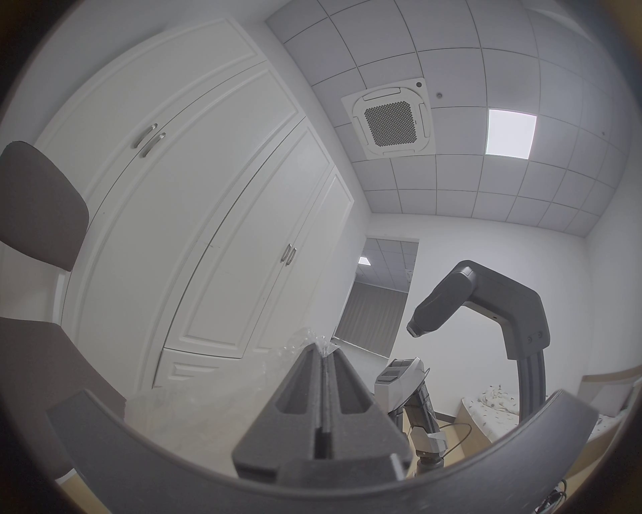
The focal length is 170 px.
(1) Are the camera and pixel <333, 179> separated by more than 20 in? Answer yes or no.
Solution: Yes
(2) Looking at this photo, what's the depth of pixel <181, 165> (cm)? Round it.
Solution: Roughly 45 cm
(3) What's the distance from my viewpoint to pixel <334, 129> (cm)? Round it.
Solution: Roughly 189 cm
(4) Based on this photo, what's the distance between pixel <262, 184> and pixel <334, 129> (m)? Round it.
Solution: Roughly 1.80 m
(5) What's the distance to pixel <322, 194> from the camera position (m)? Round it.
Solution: Roughly 1.09 m
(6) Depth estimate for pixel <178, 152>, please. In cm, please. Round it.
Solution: Roughly 43 cm
